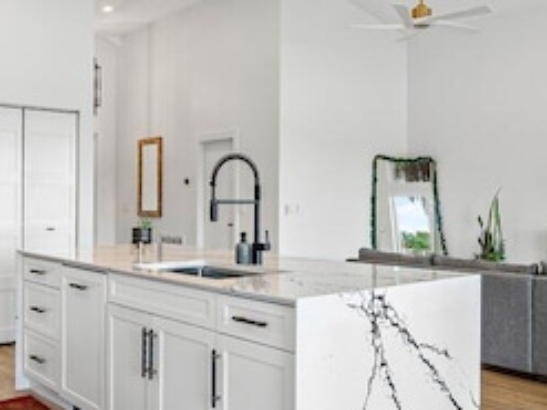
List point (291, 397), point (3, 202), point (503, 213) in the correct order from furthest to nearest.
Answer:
point (503, 213)
point (3, 202)
point (291, 397)

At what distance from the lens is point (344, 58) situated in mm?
8084

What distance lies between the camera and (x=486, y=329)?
482 centimetres

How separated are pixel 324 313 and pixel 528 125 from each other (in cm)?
614

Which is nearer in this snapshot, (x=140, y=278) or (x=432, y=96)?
(x=140, y=278)

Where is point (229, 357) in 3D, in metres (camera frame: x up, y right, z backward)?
(-0.55, -0.15, -2.46)

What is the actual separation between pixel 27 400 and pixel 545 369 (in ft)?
10.9

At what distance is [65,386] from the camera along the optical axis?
3778 mm

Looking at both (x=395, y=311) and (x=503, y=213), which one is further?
(x=503, y=213)

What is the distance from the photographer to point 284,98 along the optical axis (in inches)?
292

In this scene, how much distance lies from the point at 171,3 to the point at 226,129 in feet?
5.67

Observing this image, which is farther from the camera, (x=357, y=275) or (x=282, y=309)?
(x=357, y=275)

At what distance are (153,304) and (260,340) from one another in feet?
2.45

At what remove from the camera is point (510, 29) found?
7.81 meters

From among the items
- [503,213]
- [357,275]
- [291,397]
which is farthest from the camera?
[503,213]

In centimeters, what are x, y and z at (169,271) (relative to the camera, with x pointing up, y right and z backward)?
(-31, -48, -320)

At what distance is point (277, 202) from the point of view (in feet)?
24.2

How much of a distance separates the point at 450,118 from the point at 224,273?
5758 mm

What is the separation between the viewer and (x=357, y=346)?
235cm

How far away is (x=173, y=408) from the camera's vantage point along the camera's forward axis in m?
2.78

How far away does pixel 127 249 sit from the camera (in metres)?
4.32

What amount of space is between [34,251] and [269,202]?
349 centimetres

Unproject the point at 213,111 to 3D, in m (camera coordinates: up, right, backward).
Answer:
(1.10, -0.69, -8.23)
